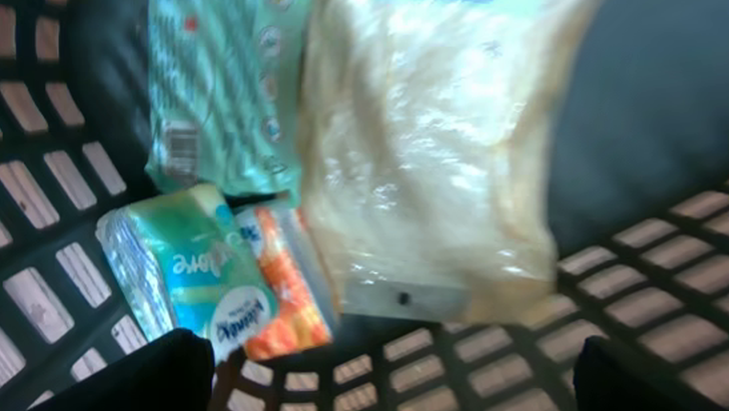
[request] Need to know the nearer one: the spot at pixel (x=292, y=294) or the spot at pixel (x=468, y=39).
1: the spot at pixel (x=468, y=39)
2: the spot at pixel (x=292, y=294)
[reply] 1
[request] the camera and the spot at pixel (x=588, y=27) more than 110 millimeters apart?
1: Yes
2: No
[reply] 1
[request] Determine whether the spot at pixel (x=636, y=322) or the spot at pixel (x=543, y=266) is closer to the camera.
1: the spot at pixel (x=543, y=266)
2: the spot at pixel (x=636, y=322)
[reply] 2
